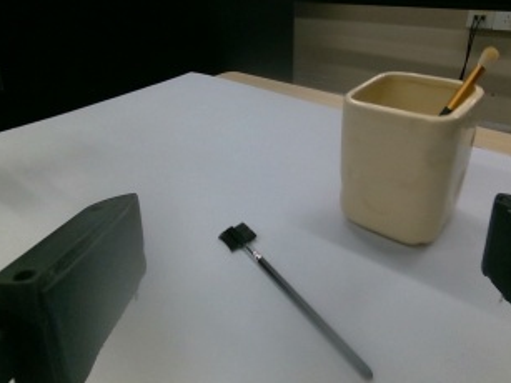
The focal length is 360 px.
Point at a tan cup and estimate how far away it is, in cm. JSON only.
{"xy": [406, 145], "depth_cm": 23.8}
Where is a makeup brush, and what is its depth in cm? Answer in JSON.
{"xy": [490, 54], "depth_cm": 25.1}
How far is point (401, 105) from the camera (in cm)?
30.7
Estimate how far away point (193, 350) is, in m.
0.223
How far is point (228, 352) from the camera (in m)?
0.220
